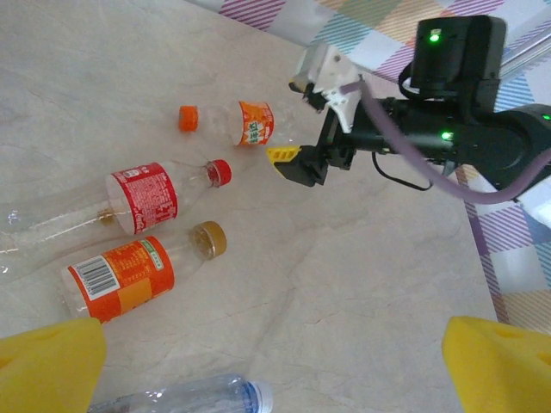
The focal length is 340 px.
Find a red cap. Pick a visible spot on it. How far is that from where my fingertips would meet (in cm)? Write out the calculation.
Where the fingertips would meet: at (273, 335), depth ≈ 9.3 cm
Red cap: at (219, 168), depth ≈ 38.0 cm
Ahead = object depth - fingertip depth = 38.0 - 9.3 = 28.7 cm
Right of the fingertips ≈ -5.9 cm
Down from the fingertips ≈ -7.9 cm
Total distance = √(ahead² + right² + down²) = √(28.7² + (-5.9)² + (-7.9)²) = 30.3 cm
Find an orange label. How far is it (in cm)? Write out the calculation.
Location: (121, 279)
Edge pixels: (83, 296), (167, 256)
Size in the image = √((167 - 83)² + (296 - 256)²) = 93 px
Physical size ≈ 7.4 cm
Depth = focal length · physical size / size in the image = 340 · 7.4 / 93 = 27.1 cm
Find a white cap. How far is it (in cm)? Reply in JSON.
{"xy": [263, 389], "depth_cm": 33.7}
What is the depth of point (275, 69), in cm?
55.0
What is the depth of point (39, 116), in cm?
34.1
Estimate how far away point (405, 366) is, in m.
0.49
